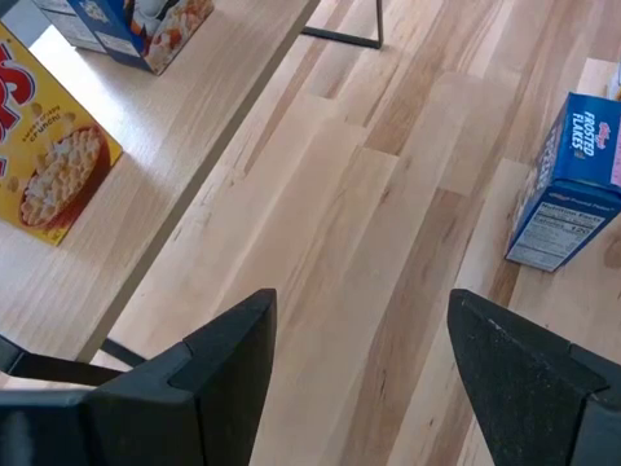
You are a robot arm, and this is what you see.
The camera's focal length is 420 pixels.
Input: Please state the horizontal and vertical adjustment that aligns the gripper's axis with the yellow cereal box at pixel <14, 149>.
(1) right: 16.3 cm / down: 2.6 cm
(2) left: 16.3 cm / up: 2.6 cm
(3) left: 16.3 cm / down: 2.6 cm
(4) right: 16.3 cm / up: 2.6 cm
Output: (2) left: 16.3 cm / up: 2.6 cm
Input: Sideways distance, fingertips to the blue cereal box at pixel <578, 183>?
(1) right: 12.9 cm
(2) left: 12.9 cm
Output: (1) right: 12.9 cm
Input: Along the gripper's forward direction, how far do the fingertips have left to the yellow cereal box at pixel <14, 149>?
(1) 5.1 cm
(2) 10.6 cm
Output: (2) 10.6 cm
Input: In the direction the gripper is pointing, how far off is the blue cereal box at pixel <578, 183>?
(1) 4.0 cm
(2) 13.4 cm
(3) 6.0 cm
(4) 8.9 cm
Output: (2) 13.4 cm
